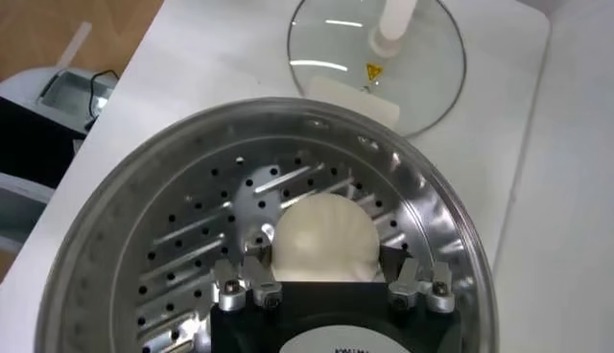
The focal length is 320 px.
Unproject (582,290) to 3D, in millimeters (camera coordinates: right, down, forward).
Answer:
(272, 110, 315)

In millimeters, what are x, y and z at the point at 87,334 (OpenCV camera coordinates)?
(-158, 109, 223)

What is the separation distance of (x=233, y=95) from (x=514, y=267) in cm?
45.6

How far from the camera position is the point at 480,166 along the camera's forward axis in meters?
0.468

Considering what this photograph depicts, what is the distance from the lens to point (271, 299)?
147 mm

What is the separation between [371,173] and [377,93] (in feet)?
0.740

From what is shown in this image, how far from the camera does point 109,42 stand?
1248 mm

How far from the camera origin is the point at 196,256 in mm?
271

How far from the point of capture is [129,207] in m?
0.240

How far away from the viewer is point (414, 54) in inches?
19.69

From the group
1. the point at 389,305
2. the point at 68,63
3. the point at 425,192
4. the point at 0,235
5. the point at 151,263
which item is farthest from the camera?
the point at 68,63

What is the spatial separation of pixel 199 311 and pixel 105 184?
127mm

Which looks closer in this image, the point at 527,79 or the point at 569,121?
the point at 569,121

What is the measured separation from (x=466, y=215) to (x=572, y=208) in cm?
23.9

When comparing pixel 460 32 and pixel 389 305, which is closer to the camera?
pixel 389 305

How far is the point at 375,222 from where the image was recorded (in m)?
0.293

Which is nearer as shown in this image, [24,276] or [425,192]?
[425,192]

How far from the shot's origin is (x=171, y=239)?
10.70 inches

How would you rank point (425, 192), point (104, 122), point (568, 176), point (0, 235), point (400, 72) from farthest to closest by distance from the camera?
point (0, 235)
point (400, 72)
point (104, 122)
point (568, 176)
point (425, 192)

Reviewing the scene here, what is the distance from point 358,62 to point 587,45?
1.017 ft

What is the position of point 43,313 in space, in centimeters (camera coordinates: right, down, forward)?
(-15.9, 7.9, 18.8)

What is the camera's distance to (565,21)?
503mm

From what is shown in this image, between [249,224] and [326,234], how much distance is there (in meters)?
0.083
